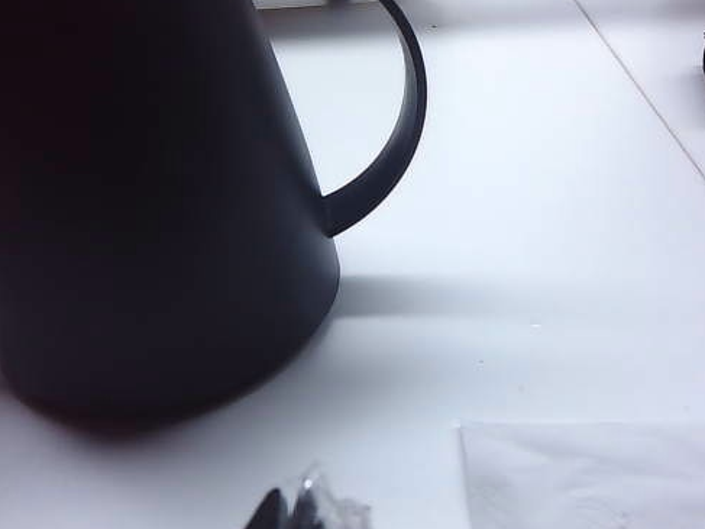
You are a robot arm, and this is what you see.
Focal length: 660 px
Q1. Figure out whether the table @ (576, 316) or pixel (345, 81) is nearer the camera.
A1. table @ (576, 316)

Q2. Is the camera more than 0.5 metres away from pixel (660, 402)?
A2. No.

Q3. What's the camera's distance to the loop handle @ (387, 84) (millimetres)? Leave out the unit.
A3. 456

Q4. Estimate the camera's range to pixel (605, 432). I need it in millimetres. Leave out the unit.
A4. 234

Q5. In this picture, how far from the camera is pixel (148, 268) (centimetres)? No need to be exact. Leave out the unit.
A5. 22

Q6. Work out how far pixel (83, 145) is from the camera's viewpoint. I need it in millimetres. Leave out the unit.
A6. 192

